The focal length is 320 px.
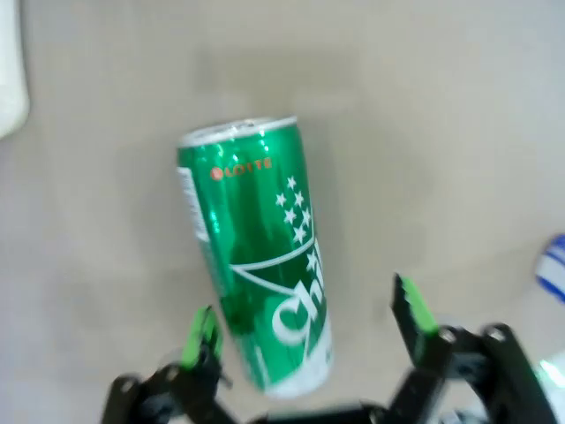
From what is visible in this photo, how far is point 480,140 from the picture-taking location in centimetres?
16.2

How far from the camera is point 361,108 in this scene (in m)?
0.152

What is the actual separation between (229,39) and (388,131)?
0.092m

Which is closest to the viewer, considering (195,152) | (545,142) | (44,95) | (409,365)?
(195,152)

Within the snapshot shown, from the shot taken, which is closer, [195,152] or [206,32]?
[195,152]

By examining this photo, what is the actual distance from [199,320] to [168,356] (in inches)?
3.68

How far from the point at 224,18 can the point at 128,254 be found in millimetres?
136

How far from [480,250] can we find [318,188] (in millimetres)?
125

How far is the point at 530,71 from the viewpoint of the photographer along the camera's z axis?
5.83 inches

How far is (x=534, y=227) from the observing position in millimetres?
188

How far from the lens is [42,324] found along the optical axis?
18.0 cm

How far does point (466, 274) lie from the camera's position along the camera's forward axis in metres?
0.193

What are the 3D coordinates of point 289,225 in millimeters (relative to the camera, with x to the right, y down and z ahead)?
(2, 3, 117)

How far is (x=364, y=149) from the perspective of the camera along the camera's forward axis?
0.159 metres

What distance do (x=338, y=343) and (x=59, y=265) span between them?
189 millimetres

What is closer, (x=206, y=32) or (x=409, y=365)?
(x=206, y=32)

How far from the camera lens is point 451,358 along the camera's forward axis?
7.9 centimetres

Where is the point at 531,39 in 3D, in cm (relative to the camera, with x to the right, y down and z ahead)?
(16.4, -11.8, 14.0)

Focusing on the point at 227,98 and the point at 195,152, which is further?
the point at 227,98

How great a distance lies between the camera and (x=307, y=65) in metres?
0.142

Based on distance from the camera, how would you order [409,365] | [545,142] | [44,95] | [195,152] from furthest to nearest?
1. [409,365]
2. [545,142]
3. [44,95]
4. [195,152]

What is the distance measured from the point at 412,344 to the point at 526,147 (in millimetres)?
160

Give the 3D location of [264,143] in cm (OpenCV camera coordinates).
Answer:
(-0.6, -2.4, 10.5)
